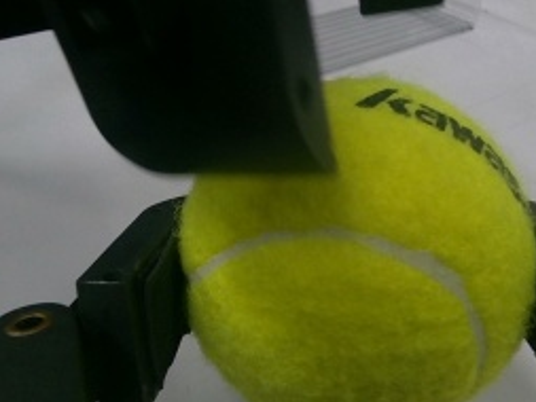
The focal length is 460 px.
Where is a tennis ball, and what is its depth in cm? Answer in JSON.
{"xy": [359, 267], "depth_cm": 5.2}
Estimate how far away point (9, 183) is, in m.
0.220
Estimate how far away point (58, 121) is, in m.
0.261
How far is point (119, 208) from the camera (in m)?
0.206
